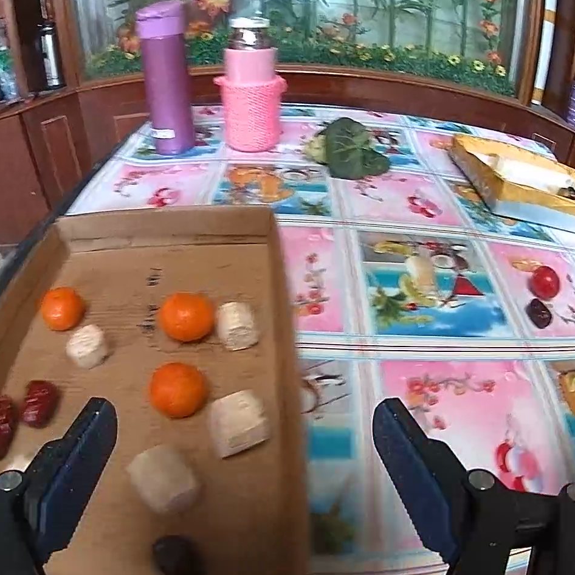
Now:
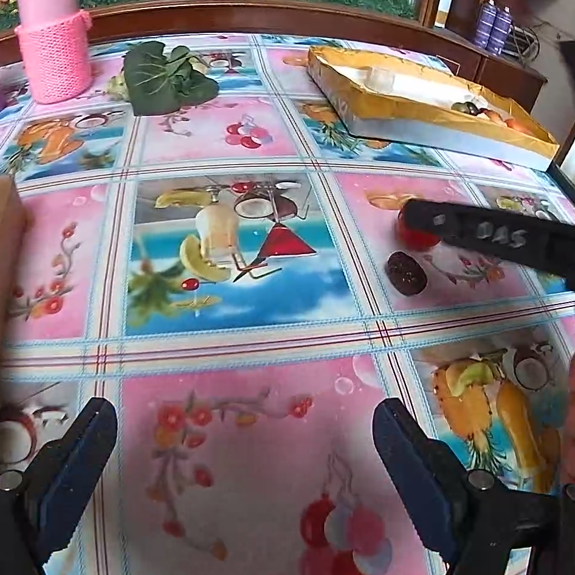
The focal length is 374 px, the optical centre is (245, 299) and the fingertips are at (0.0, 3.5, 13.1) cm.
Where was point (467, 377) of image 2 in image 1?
out of view
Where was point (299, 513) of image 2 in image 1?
[493, 449]
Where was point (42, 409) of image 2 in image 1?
[323, 377]
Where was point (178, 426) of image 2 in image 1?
[421, 392]
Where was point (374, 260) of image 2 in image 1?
[518, 304]
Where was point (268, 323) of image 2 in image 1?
[463, 335]
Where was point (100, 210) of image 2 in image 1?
[334, 247]
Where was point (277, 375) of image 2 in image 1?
[473, 367]
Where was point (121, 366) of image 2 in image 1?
[377, 353]
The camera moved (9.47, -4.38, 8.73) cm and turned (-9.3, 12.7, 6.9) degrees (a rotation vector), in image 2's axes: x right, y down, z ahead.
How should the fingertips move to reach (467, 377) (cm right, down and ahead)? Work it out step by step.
Match in image 1: out of view, so can't triangulate
Estimated depth ≈ 17.4 cm
Right of the camera ≈ 12.0 cm
Down from the camera ≈ 4.3 cm
From the fingertips = (right, down, depth) - fingertips = (12.0, 4.3, 17.4) - (0.0, 3.5, 13.1) = (12.0, 0.8, 4.3) cm
Would the fingertips close on that exact spot? no
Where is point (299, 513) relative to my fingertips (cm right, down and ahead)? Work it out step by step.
Match in image 1: (493, 449)
Lens distortion: large, but it has little effect on this depth
With the camera's turn undone = (493, 449) rotated by (9.3, -12.7, -6.9) degrees = (390, 349)
Shift in y = 349 - 513 = -164 px
Pixels from centre = 349 - 299 = 50 px
Depth = (focal length · move down - pixels from centre · move ahead) / shift = (374 · (-4.38) - 50 · 8.73) / (-164) = (-1638.12 - 436.5) / (-164) = -2074.62 / (-164) = 12.7 cm
Right of the camera ≈ 2.1 cm
Down from the camera ≈ 8.3 cm
From the fingertips = (right, down, depth) - fingertips = (2.1, 8.3, 12.7) - (0.0, 3.5, 13.1) = (2.1, 4.8, -0.4) cm
Would the fingertips close on that exact spot? no
